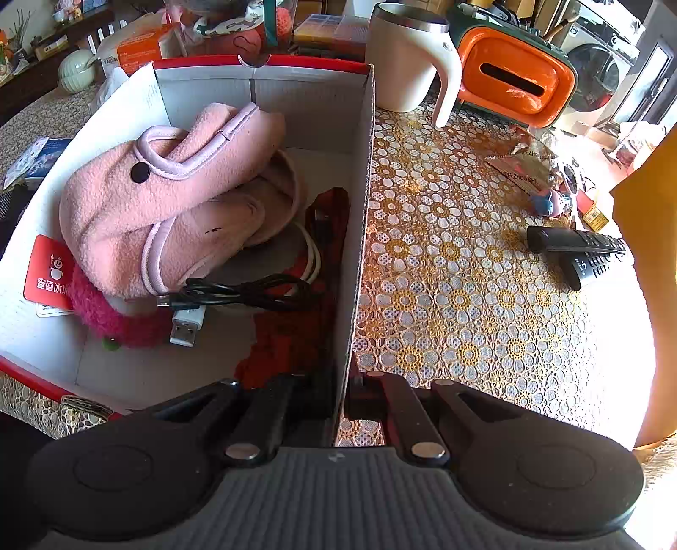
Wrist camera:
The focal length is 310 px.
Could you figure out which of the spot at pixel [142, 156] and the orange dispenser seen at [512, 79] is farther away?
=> the orange dispenser seen at [512, 79]
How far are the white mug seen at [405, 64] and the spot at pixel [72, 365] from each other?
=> 39.6 centimetres
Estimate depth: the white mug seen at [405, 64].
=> 26.1 centimetres
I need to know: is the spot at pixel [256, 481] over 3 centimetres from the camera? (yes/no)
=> yes
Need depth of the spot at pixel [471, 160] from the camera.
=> 30.0 centimetres
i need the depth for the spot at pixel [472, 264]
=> 23.4 centimetres
